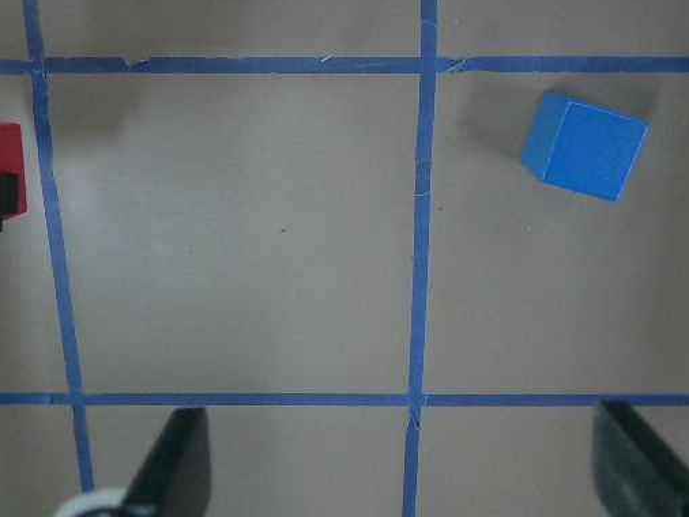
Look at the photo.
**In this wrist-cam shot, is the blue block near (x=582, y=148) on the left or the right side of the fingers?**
right

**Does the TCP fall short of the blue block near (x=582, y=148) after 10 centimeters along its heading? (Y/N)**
Y

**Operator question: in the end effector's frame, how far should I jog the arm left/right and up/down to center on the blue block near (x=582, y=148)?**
11.8 centimeters to the right, 5.9 centimeters up

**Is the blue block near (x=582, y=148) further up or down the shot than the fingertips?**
up

